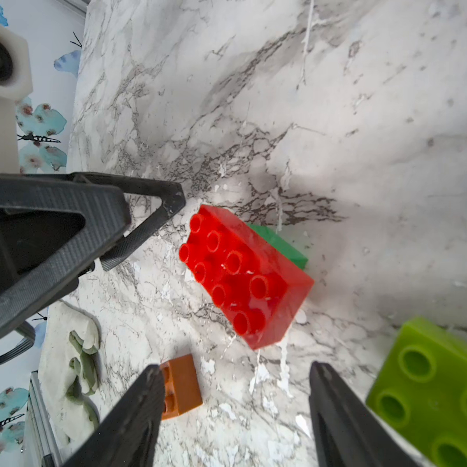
Query: To find the lime green brick at pixel (447, 394) in the image after spotting the orange brick at pixel (180, 375), should I look right or left?
Result: Right.
Query: Which way should the wrist camera pan, right or left, to push the lime green brick at pixel (447, 394) out of the image soonest?
Result: Left.
Query: Using a depth slice that isolates whichever of the lime green brick at pixel (447, 394) and the orange brick at pixel (180, 375) is nearer, would the slice exclude the orange brick at pixel (180, 375)?
Result: Yes.
Query: If a sensor reports each object's distance from the lens in meters, which reading would be lower, the lime green brick at pixel (447, 394) or the orange brick at pixel (180, 375)?
Result: The lime green brick.
